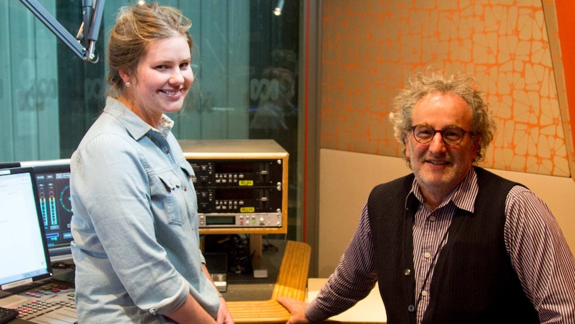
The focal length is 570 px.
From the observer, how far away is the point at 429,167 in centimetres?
147

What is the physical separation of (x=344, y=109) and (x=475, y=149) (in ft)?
4.51

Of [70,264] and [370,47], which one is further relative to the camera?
[370,47]

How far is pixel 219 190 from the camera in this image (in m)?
2.10

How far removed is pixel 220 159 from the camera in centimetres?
208

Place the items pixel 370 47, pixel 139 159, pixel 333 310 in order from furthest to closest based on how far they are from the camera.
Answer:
pixel 370 47
pixel 333 310
pixel 139 159

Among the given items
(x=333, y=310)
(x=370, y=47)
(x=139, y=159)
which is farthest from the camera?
(x=370, y=47)

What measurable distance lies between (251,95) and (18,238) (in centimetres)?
171

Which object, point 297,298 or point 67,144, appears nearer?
point 297,298

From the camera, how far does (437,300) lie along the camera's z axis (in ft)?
4.65

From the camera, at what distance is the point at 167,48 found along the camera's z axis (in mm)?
1356

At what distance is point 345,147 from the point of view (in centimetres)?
288

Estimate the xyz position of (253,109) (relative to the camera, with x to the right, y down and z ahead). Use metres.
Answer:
(-0.19, -0.29, 3.17)

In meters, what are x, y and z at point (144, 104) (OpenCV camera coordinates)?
(-0.34, -0.14, 1.37)

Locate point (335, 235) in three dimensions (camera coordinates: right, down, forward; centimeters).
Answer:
(25, 38, 297)

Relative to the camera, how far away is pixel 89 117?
9.96 ft

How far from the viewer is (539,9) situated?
2.02 metres

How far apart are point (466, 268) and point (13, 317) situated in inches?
47.5

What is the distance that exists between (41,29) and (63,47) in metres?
0.13

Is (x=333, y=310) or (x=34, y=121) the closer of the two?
(x=333, y=310)

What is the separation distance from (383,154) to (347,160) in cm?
22

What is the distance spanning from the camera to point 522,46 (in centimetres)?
209

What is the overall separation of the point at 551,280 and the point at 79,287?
1.07 m
